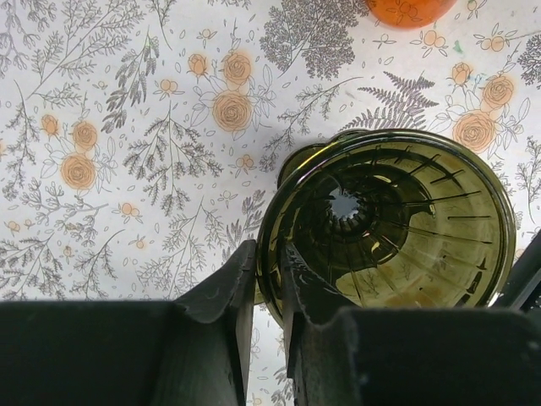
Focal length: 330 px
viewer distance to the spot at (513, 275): 35 cm
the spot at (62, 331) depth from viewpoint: 3 cm
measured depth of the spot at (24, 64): 34 cm
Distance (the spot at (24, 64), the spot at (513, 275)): 56 cm
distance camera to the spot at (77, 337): 3 cm
